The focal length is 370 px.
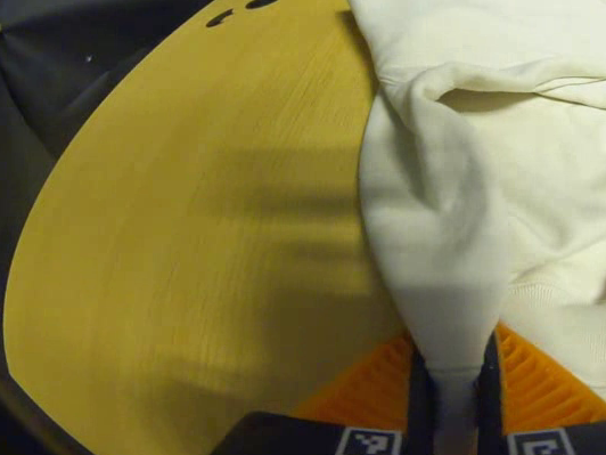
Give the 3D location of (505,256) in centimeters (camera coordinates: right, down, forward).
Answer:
(8.1, 1.5, 13.2)

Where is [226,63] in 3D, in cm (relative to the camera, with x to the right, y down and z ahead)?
(-9.5, -18.1, 34.3)

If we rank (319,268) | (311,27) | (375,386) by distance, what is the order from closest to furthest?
(375,386), (319,268), (311,27)

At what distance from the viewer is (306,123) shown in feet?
0.800

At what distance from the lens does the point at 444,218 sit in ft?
0.501

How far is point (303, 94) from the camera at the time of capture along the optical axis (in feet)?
0.871

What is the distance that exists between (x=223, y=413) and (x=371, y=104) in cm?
23.1

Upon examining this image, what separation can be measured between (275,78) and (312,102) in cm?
6.3

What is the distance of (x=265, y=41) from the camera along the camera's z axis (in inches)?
13.62

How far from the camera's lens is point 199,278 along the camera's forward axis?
0.206 meters

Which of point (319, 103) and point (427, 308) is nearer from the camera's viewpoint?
point (427, 308)

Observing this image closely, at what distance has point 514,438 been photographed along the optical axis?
60 millimetres

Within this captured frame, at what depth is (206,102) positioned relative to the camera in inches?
12.12

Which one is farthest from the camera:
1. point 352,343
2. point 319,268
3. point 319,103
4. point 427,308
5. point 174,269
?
point 319,103

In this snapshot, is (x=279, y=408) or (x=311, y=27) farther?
(x=311, y=27)

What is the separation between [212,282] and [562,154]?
213mm

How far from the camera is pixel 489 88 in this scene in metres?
0.173

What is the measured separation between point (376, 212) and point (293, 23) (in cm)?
31.0

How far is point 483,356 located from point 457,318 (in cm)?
2.1

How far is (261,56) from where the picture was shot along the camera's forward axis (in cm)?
32.5

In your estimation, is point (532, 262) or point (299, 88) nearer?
point (532, 262)

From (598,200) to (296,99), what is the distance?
0.724 feet

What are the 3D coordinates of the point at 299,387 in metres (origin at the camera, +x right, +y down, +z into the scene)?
(-0.009, 0.081, 0.154)
